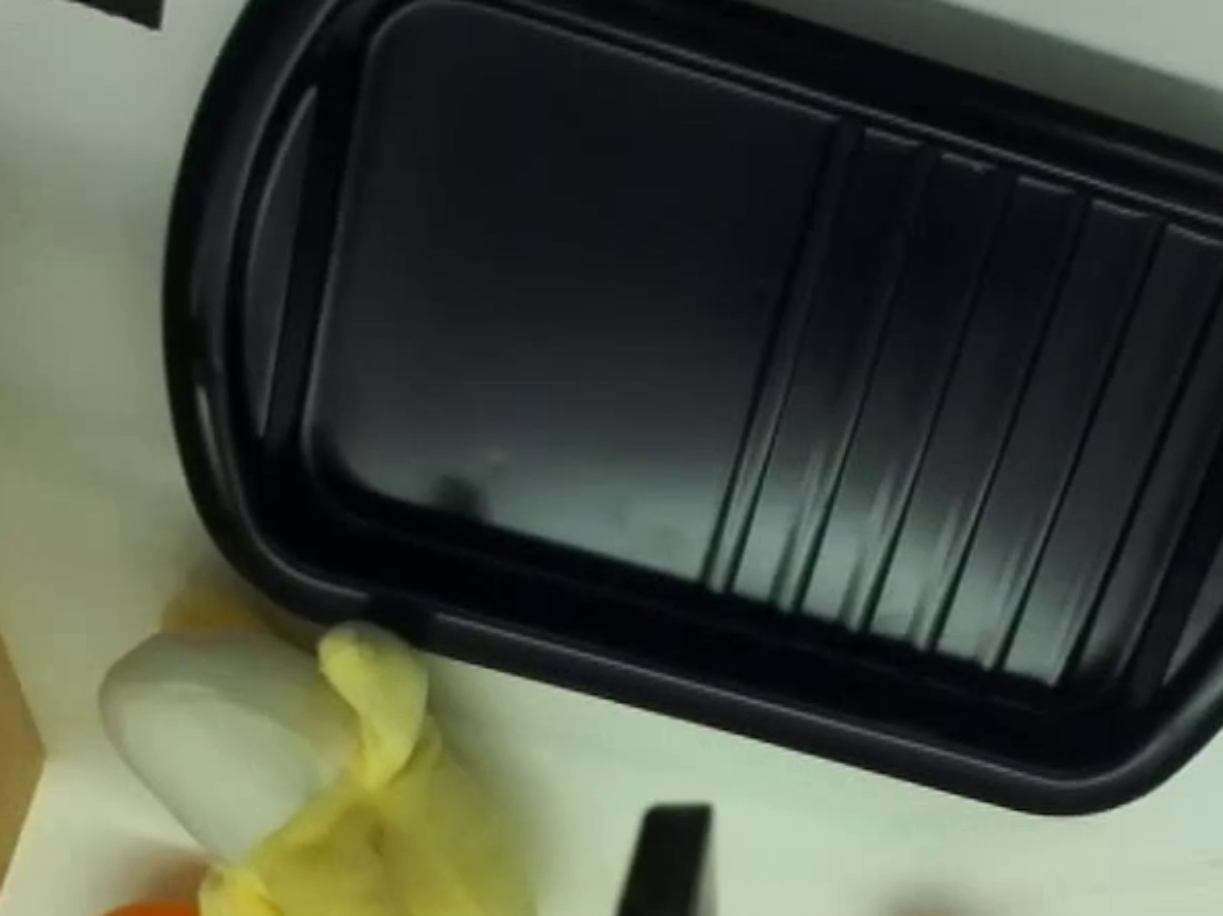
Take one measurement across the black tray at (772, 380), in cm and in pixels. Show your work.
Actual size ≈ 15.1 cm
Edge pixels: (661, 708), (847, 38)
Size in pixels = √((847 − 661)² + (708 − 38)²) = 695 px
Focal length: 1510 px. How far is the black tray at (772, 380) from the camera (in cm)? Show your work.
Depth = focal length × actual size / size in pixels = 1510 × 15.1 / 695 = 32.8 cm
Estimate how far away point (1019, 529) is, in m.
0.36
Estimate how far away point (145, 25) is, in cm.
32.1
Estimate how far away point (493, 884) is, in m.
0.37
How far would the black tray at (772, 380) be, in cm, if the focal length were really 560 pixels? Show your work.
Depth = focal length × actual size / size in pixels = 560 × 15.1 / 695 = 12.2 cm
